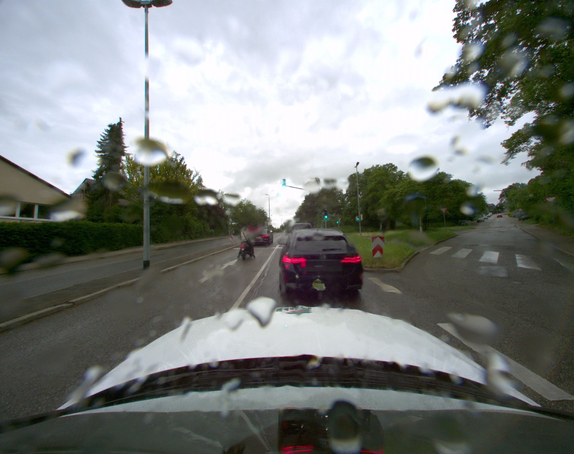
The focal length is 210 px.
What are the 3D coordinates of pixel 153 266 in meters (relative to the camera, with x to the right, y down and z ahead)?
(-5.43, 1.60, 8.49)

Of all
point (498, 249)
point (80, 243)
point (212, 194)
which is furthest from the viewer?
point (212, 194)

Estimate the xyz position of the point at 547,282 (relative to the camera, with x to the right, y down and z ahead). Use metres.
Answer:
(6.22, 1.35, 5.21)

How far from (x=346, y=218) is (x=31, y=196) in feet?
153

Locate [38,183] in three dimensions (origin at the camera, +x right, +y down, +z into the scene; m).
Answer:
(-22.63, -3.75, 19.23)

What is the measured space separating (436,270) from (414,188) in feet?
40.9

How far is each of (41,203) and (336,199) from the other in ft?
173

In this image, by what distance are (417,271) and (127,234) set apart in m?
22.0

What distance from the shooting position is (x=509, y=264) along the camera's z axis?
7.35 metres

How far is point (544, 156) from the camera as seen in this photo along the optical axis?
3380 cm

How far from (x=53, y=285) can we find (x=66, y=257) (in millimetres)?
10243

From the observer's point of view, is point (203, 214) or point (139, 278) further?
point (203, 214)

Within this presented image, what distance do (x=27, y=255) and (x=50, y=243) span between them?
139 centimetres

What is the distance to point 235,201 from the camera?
239 ft

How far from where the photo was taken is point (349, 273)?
4.39 m

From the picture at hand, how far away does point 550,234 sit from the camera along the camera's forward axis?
633 inches

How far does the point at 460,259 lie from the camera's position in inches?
346

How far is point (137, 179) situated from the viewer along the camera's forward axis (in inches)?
919

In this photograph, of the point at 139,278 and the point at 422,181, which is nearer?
the point at 139,278

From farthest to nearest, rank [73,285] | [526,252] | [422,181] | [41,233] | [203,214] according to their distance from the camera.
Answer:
[203,214] → [422,181] → [41,233] → [526,252] → [73,285]

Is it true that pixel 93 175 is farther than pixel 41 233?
Yes

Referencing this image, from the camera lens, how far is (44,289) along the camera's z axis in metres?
6.22

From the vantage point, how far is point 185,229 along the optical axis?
103ft
